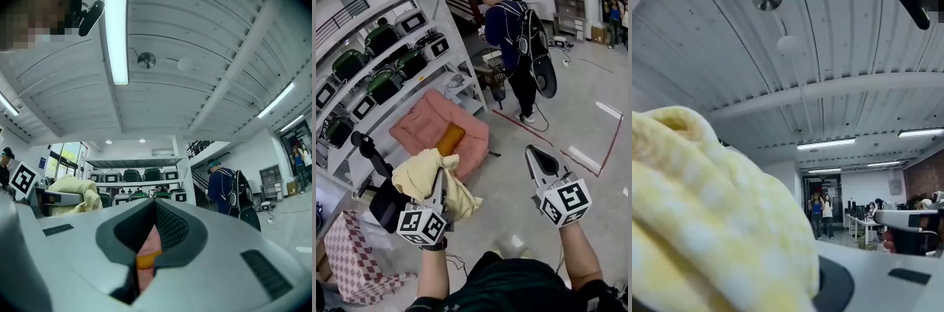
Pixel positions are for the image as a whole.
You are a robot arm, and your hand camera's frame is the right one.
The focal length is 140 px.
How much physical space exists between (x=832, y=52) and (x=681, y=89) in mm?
2148

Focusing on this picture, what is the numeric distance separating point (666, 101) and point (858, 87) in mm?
2682

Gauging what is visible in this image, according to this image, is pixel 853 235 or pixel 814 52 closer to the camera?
pixel 814 52

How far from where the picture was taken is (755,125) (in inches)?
119.25

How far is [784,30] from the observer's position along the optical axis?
1.024 meters

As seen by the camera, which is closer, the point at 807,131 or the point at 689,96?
the point at 689,96

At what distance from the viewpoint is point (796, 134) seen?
137.91 inches

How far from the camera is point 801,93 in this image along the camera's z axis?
1899mm

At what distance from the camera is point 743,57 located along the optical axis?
144.6cm

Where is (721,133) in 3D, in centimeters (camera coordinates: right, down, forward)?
(-136.2, -48.3, 275.2)

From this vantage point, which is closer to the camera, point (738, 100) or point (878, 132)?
point (738, 100)

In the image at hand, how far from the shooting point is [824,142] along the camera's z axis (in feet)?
9.748

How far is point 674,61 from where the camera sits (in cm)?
123.7

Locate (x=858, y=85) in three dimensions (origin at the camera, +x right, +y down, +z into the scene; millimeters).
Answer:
(966, -917, 1822)

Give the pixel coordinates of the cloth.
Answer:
(671, 227)

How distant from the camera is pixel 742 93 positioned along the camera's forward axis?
2052mm

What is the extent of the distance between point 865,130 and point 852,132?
303 mm

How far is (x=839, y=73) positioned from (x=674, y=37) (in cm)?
205.6
